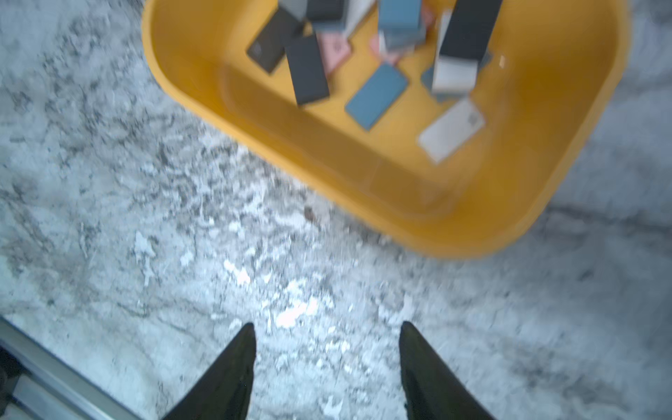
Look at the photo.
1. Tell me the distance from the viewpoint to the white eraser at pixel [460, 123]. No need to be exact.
around 0.17 metres
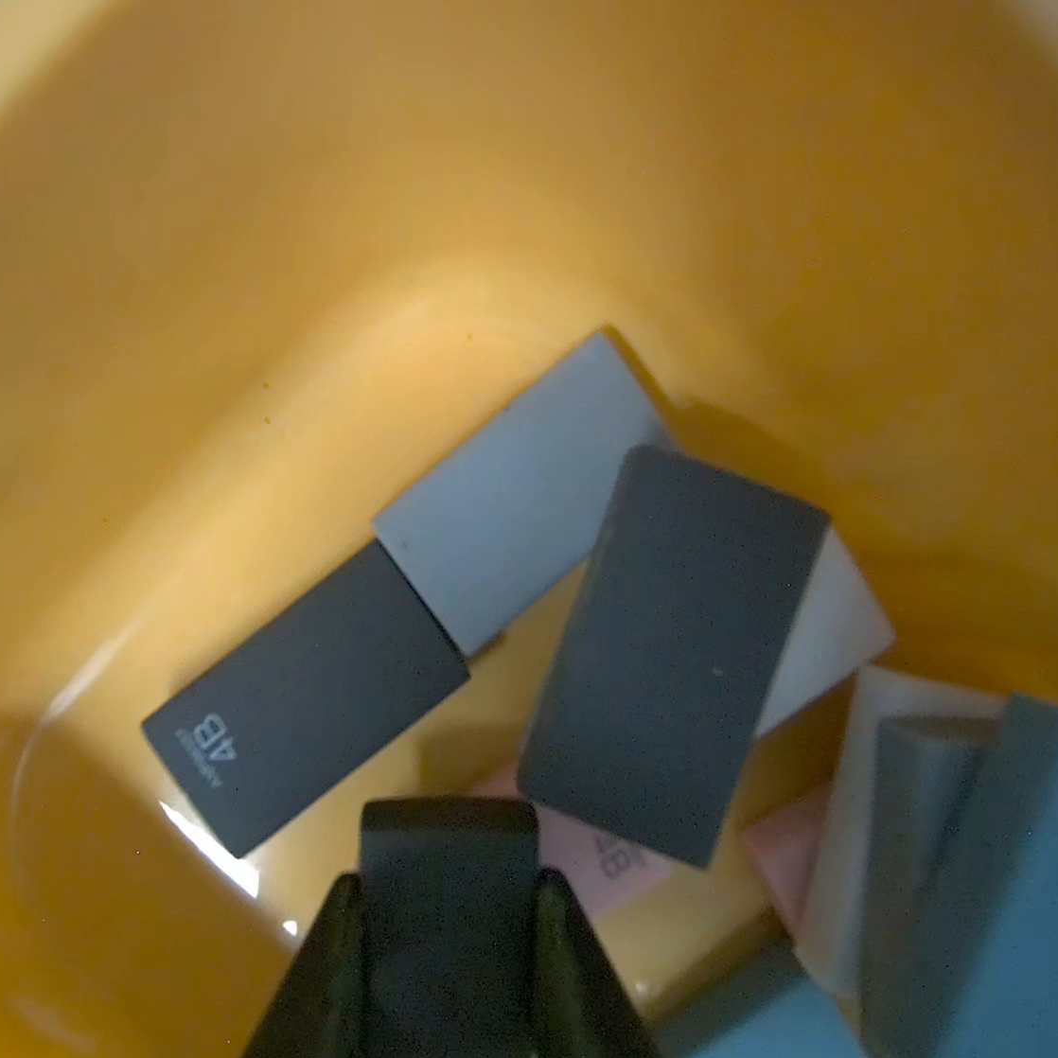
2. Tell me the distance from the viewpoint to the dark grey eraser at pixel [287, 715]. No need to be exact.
around 0.10 metres
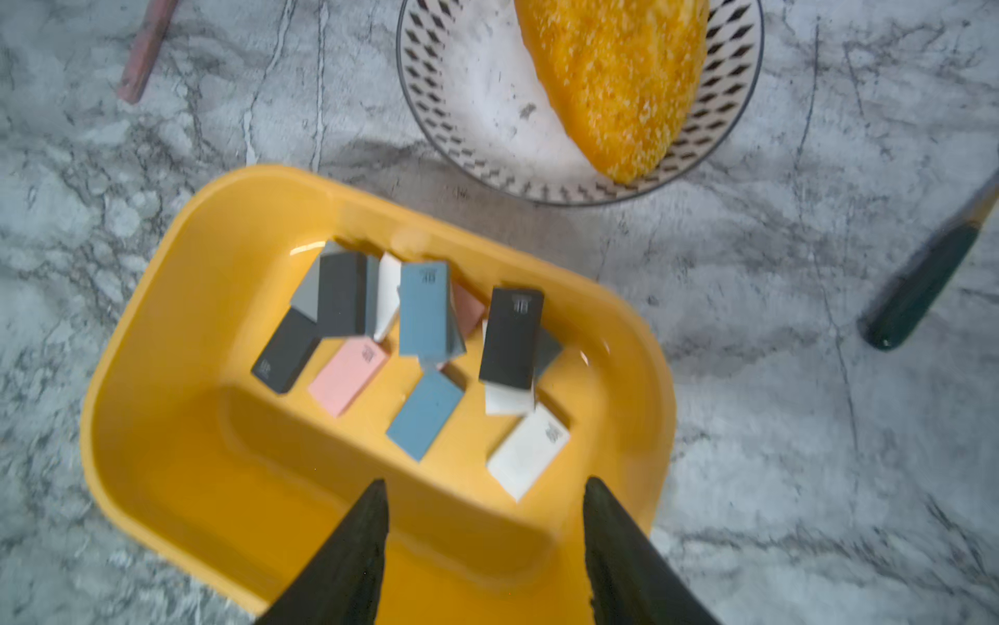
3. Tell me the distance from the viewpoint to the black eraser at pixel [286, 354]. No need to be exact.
around 0.21 metres
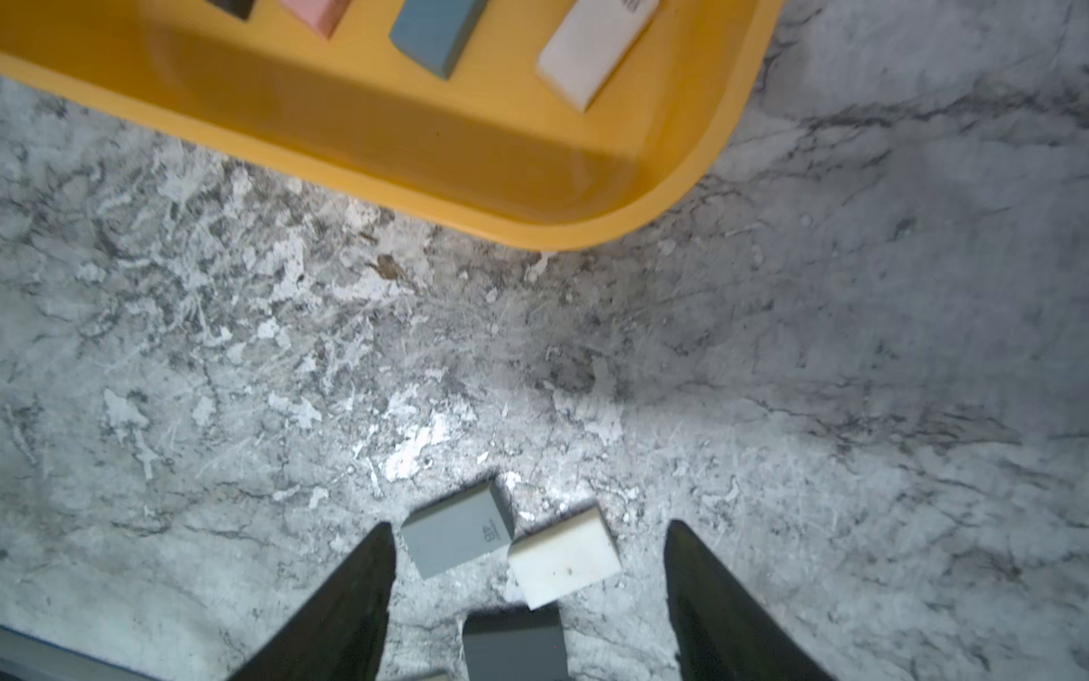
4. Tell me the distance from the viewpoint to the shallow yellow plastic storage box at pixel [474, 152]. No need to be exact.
around 0.16 metres
